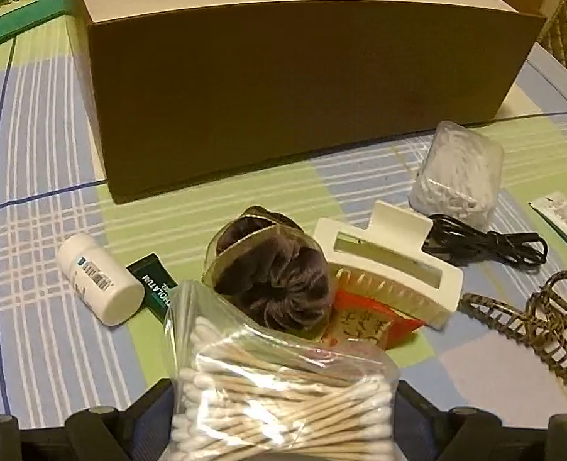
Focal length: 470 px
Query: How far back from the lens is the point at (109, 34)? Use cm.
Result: 19.1
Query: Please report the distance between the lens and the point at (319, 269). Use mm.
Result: 214
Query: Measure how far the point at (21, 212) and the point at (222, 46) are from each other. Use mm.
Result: 158
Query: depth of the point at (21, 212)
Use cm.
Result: 26.0
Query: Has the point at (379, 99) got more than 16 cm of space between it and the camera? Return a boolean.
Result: True
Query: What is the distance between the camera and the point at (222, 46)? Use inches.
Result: 8.9
